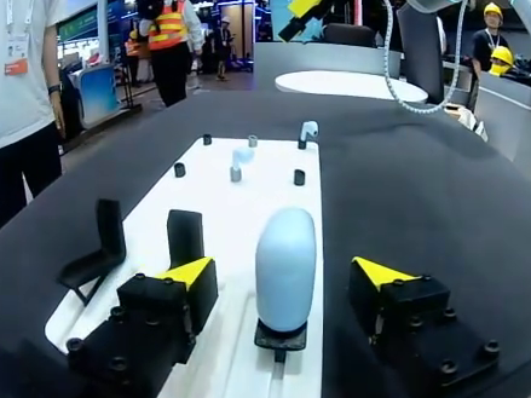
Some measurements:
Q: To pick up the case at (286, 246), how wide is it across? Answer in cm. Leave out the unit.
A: 2.2
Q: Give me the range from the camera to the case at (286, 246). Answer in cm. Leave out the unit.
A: 8.6
